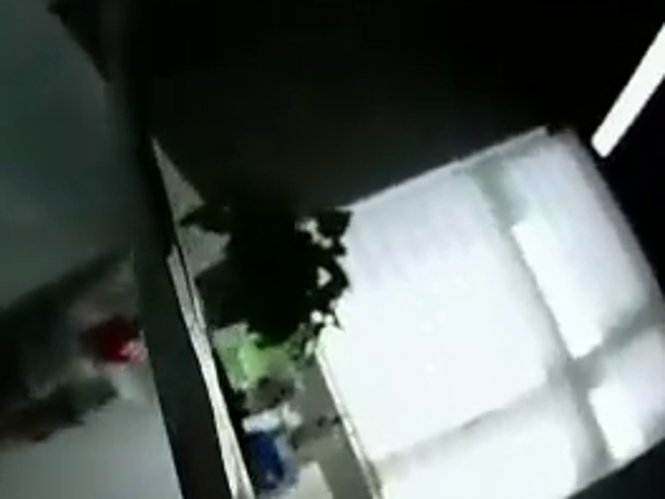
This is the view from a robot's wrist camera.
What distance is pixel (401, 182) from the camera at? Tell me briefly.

Around 2.72 metres.

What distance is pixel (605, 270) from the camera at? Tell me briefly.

Around 2.60 metres.

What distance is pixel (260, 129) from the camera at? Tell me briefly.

Around 2.80 metres.

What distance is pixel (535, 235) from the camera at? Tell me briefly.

Around 2.67 metres.

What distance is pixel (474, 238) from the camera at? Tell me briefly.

Around 2.68 metres.

